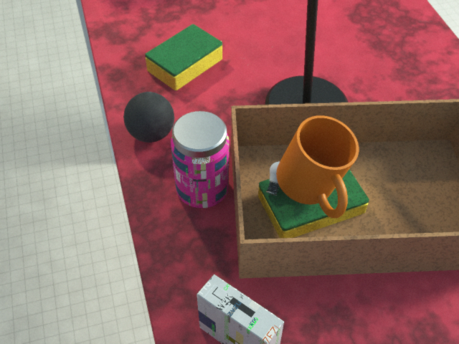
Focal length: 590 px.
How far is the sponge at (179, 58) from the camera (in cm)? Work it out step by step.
Physical size: about 10.6 cm
Edge pixels: (155, 75), (213, 36)
Size in pixels = sqrt((213 - 155)^2 + (75 - 36)^2) = 70 px
Depth = focal length * physical size / size in pixels = 590 * 10.6 / 70 = 89.3 cm
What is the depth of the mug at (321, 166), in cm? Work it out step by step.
Physical size: about 10.0 cm
Edge pixels: (304, 204), (342, 123)
Size in pixels = sqrt((342 - 304)^2 + (204 - 123)^2) = 89 px
Depth = focal length * physical size / size in pixels = 590 * 10.0 / 89 = 66.3 cm
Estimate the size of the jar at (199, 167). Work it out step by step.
Physical size: about 12.0 cm
Edge pixels: (199, 111), (199, 207)
Size in pixels = 207 - 111 = 96 px
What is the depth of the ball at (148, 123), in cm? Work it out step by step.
Physical size: about 6.5 cm
Edge pixels: (148, 92), (148, 142)
Size in pixels = 142 - 92 = 50 px
Depth = focal length * physical size / size in pixels = 590 * 6.5 / 50 = 76.7 cm
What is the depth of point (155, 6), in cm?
98.6
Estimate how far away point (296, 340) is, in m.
0.627
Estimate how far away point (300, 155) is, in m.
0.620
